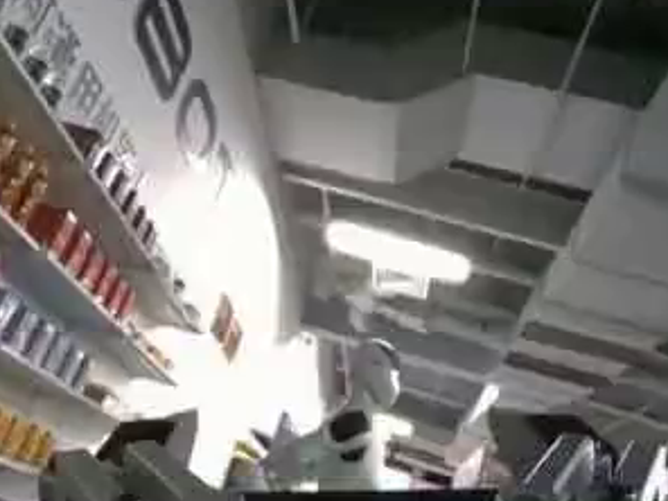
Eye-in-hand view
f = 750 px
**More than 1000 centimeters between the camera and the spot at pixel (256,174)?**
no

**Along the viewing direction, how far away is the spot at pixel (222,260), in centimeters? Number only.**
545.8

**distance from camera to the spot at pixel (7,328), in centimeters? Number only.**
234.8

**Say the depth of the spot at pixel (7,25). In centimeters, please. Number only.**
185.1

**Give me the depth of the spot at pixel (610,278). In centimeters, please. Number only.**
554.4

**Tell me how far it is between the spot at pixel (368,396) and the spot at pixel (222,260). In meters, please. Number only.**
3.151

